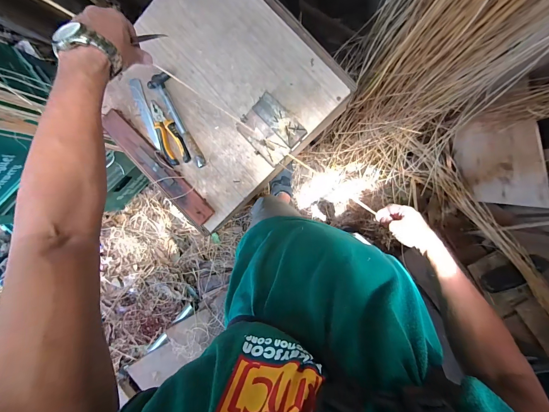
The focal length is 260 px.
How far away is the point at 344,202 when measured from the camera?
129.7 cm

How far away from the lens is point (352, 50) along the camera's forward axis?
0.978m

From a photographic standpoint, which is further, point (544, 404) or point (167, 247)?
point (167, 247)

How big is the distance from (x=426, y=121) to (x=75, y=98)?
1.097m

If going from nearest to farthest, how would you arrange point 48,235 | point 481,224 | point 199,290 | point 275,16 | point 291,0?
point 48,235, point 275,16, point 291,0, point 481,224, point 199,290

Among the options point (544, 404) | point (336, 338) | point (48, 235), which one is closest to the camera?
point (336, 338)

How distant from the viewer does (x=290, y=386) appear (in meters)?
0.182

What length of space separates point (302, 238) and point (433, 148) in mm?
987

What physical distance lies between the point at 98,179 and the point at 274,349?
0.280 m

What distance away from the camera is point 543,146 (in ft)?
2.693

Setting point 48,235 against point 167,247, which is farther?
point 167,247

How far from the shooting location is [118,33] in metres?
0.355

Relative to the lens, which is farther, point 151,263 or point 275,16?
point 151,263

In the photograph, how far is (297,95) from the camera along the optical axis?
60.3 cm

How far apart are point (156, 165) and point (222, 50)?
30.6cm

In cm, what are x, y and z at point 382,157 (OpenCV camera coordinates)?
(49.1, -21.9, 120.4)

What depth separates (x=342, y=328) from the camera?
252 mm

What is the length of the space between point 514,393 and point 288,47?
0.697m

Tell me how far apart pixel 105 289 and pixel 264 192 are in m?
1.063

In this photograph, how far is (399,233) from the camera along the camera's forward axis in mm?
540

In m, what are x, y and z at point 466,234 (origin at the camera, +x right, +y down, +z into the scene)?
(0.852, 0.126, 1.178)

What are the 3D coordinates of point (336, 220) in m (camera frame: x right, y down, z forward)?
(0.308, 0.070, 1.317)

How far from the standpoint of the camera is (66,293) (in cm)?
22.1
